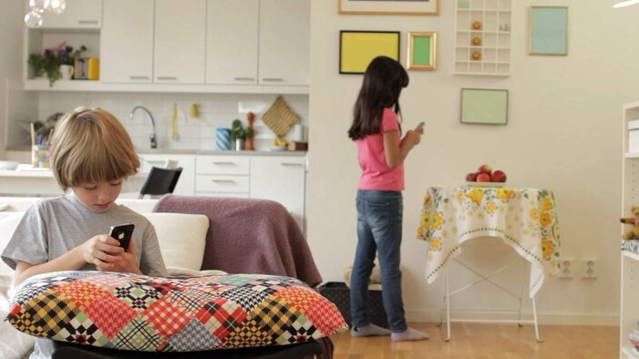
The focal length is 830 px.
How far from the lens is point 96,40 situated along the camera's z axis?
6884mm

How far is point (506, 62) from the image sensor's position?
4.55 metres

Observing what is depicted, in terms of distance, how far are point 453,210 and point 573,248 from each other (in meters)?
0.89

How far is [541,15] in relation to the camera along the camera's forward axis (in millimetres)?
4533

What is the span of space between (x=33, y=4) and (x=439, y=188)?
2.48 metres

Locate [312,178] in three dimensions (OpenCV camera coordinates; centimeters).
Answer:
(-4, -1, 462)

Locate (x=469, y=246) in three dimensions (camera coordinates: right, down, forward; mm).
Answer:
(826, 368, 4519)

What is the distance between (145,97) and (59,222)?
5551mm

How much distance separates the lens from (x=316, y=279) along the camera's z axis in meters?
2.73

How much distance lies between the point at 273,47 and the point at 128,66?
3.83ft

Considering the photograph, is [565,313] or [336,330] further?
[565,313]

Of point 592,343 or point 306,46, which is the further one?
point 306,46

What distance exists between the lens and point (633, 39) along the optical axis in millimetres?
4534

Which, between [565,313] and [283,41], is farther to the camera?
[283,41]

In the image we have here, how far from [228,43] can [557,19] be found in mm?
2854

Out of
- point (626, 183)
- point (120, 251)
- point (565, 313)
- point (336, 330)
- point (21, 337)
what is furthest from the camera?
point (565, 313)

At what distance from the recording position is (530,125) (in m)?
4.57

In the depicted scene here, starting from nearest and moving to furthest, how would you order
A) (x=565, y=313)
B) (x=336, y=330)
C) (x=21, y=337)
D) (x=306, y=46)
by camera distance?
(x=336, y=330), (x=21, y=337), (x=565, y=313), (x=306, y=46)

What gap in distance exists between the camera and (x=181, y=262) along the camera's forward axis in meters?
2.49

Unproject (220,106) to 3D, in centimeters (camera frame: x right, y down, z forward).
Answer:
(-82, -61, 688)

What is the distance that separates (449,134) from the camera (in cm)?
457

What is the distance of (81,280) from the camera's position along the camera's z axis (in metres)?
1.01

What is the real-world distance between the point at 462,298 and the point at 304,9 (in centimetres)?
295
